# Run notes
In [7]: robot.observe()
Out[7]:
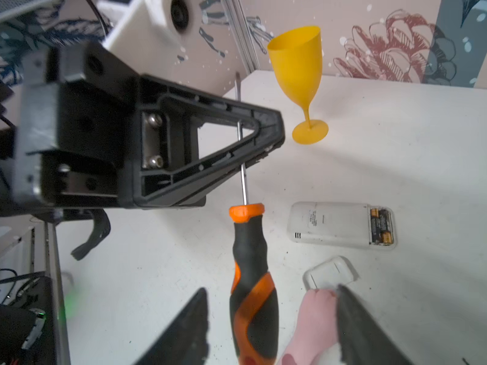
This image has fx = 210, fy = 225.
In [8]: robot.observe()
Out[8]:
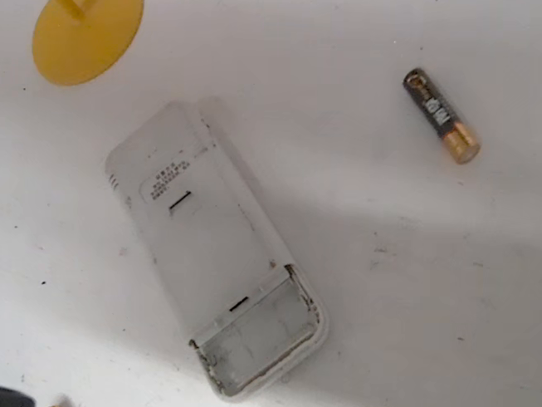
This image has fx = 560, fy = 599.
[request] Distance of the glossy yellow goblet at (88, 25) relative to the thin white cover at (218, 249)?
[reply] 171 millimeters.
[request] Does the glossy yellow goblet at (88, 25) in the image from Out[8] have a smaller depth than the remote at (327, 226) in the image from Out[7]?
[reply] No.
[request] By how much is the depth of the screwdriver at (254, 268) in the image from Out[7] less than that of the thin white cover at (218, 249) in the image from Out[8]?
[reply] 129 millimeters.
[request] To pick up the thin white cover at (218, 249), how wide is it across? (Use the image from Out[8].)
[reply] 52 millimeters.
